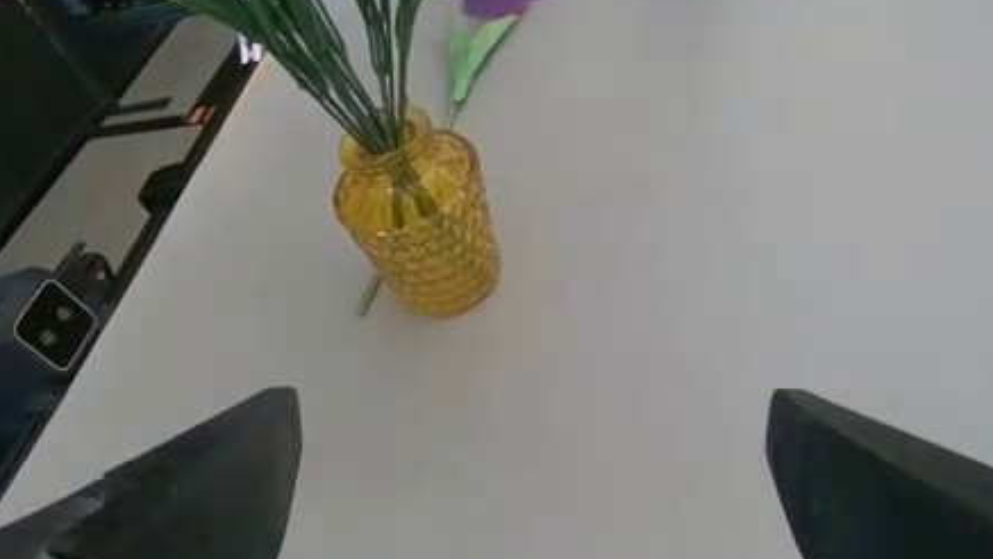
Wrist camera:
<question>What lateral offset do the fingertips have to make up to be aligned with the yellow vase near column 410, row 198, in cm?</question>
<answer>left 3.9</answer>
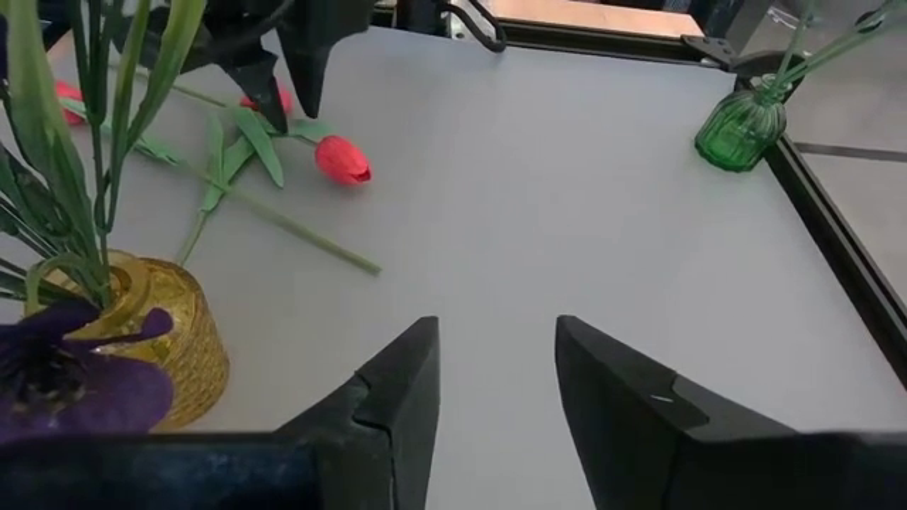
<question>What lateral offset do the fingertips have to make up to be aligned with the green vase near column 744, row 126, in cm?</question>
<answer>right 25.9</answer>
